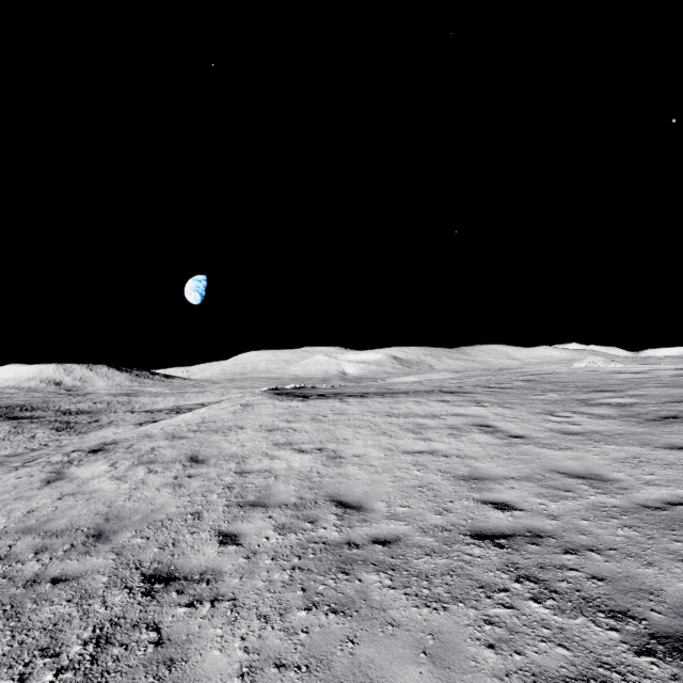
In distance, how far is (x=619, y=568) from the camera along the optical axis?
11.1ft

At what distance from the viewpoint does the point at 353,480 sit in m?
6.95

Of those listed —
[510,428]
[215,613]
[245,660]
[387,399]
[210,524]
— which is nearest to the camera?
[245,660]

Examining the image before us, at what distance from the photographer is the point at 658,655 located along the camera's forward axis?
7.72ft

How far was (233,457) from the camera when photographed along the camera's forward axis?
9727 millimetres

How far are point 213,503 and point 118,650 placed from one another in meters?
3.52

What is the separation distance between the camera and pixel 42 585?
167 inches

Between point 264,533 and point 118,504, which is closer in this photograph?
point 264,533

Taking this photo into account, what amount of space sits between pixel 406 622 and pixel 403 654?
1.17 feet

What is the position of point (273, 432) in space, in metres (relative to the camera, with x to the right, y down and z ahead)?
(-2.37, 3.19, 11.93)

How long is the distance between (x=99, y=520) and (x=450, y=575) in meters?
6.23

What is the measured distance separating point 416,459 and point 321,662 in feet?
18.4

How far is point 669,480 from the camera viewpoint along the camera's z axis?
5.40 meters

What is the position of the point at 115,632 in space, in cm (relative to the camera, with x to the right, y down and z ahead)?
(-217, 280, 329)

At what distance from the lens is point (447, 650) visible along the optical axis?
8.50ft

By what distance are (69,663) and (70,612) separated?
909 mm

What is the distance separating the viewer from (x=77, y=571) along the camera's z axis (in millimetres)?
4516

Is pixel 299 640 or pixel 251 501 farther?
pixel 251 501

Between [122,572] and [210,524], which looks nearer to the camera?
[122,572]

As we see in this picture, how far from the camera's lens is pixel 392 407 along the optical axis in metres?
13.9

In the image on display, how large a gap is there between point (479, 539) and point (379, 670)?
233cm

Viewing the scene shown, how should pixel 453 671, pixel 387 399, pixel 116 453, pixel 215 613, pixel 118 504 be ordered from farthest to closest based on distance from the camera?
pixel 387 399, pixel 116 453, pixel 118 504, pixel 215 613, pixel 453 671

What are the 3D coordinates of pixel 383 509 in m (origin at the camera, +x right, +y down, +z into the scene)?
(0.68, 2.71, 5.50)
